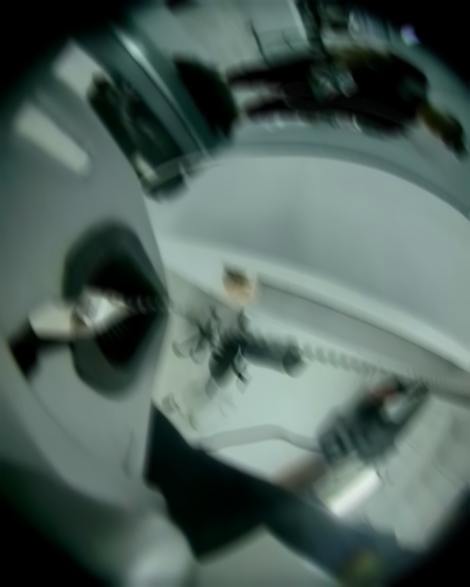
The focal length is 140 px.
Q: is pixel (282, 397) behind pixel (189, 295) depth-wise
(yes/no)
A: Yes
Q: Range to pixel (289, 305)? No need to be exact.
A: 886 mm
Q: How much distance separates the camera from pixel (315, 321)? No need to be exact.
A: 803 mm
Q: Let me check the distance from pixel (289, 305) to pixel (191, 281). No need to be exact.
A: 780 mm
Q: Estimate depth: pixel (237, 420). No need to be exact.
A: 2032 mm
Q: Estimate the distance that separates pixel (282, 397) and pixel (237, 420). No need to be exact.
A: 969 mm
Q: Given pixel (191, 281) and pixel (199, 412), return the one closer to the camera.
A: Pixel (191, 281)
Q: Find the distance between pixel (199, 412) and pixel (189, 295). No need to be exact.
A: 2080 mm
